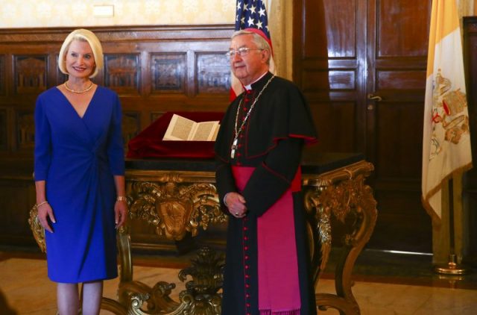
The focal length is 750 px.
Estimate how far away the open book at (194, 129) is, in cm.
453.9
